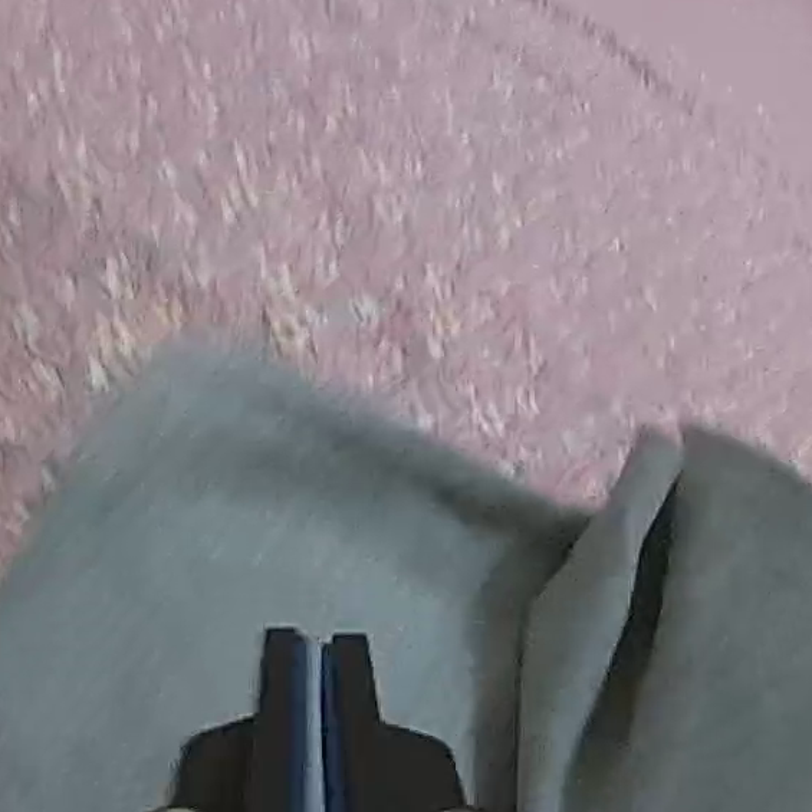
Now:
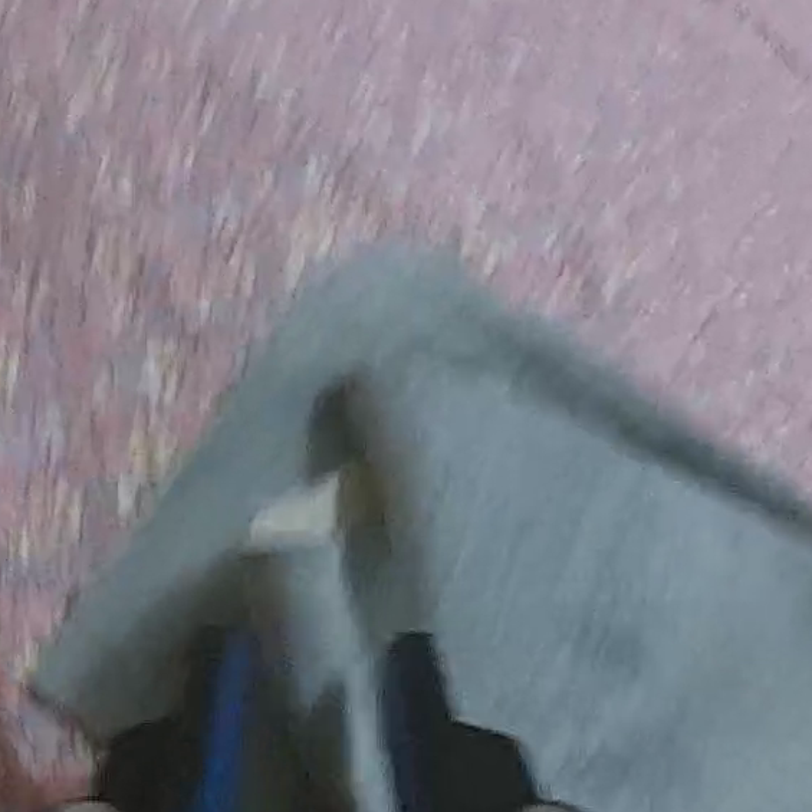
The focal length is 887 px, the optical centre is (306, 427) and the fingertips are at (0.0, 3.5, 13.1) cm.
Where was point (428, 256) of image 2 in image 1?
[234, 346]
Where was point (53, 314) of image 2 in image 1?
out of view
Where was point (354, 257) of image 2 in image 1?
[156, 358]
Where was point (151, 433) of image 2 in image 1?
out of view
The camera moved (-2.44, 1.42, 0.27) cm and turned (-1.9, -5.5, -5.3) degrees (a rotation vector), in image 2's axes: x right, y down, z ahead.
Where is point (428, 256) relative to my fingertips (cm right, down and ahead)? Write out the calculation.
In image 1: (234, 346)
Lens distortion: small
With the camera's turn undone = (234, 346) rotated by (1.9, 5.5, 5.3) degrees = (328, 314)
Shift in x = 328 - 428 = -100 px
Pixels from centre = 328 - 306 = 22 px
Depth = (focal length * move right - pixels from centre * move ahead) / shift = (887 * (-2.44) - 22 * 0.27) / (-100) = (-2164.28 - 5.94) / (-100) = -2170.22 / (-100) = 21.7 cm
Right of the camera: about 3.1 cm
Down from the camera: about -4.3 cm
Offset = (right, down, depth) - fingertips = (3.1, -4.3, 21.7) - (0.0, 3.5, 13.1) = (3.1, -7.8, 8.6) cm
Is that point where the fingertips would close? no
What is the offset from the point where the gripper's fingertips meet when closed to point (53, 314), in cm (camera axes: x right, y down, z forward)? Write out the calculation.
In image 1: out of view, so can't triangulate
Depth: about 18.2 cm
Right of the camera: about -5.4 cm
Down from the camera: about -2.4 cm
Offset = (right, down, depth) - fingertips = (-5.4, -2.4, 18.2) - (0.0, 3.5, 13.1) = (-5.4, -5.9, 5.1) cm
Is that point where the fingertips would close? no
